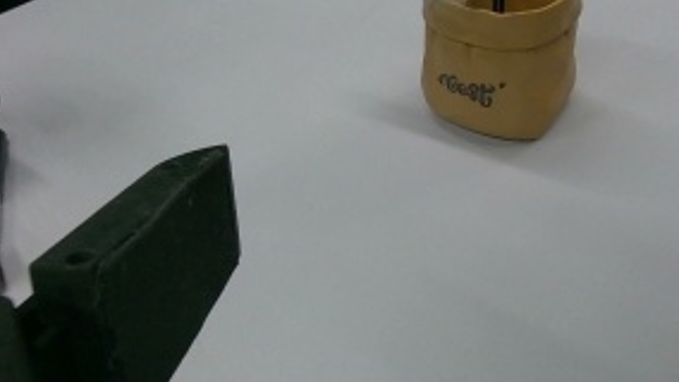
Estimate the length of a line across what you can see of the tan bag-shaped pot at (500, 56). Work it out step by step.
Physical size ~ 7.2 cm
Opposite edges: (427, 39), (572, 50)
Size in pixels = sqrt((572 - 427)**2 + (50 - 39)**2) = 145 px
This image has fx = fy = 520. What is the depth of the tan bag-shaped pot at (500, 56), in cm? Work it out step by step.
Depth = focal length * physical size / size in pixels = 520 * 7.2 / 145 = 25.8 cm
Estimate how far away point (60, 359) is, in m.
0.060
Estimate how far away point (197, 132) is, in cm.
32.1
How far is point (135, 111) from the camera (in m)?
0.349
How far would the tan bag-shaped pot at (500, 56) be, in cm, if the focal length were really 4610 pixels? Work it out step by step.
Depth = focal length * physical size / size in pixels = 4610 * 7.2 / 145 = 228.9 cm
